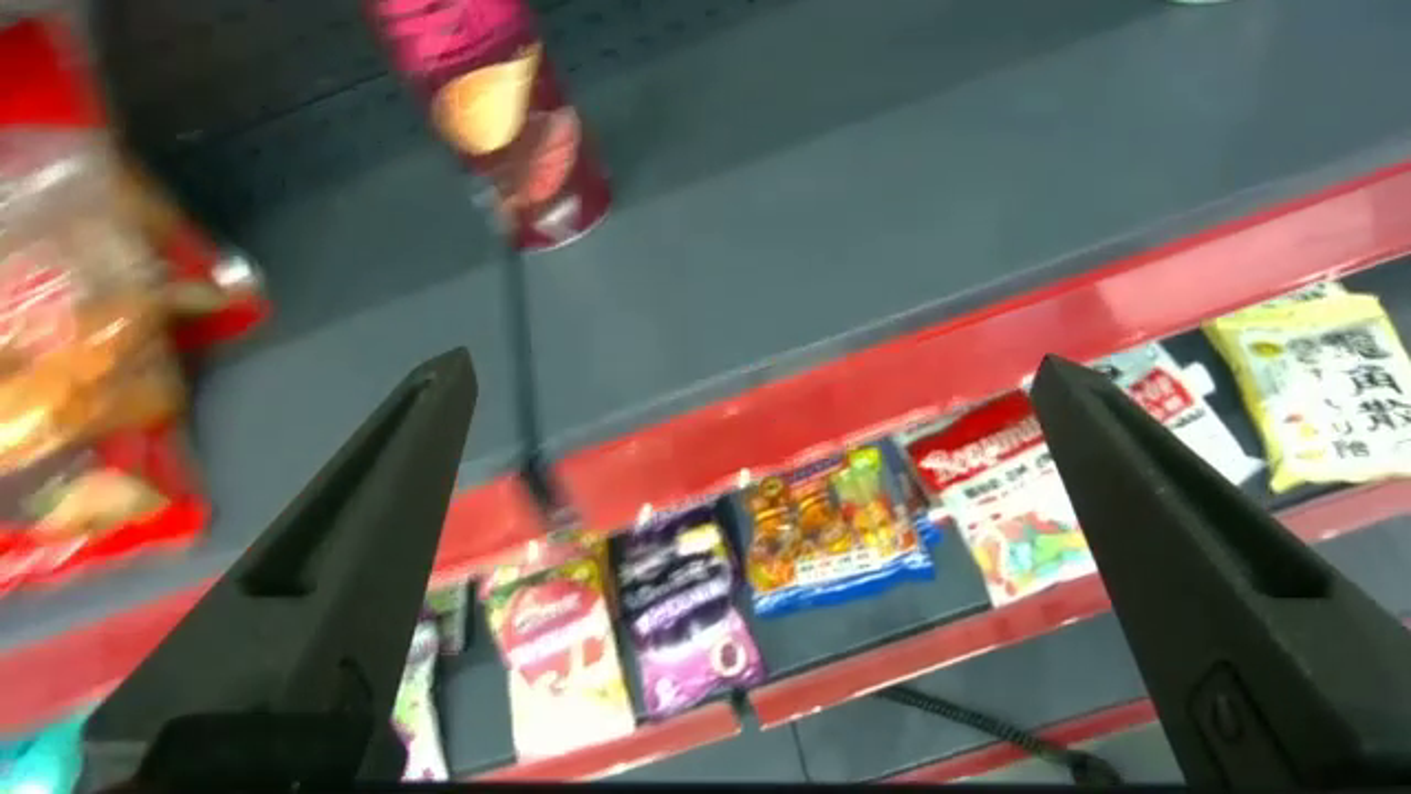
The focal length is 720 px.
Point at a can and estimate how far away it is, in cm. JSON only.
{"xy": [464, 43], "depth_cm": 29.7}
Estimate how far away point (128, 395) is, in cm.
34.6
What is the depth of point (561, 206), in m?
0.36
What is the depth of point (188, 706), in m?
0.06
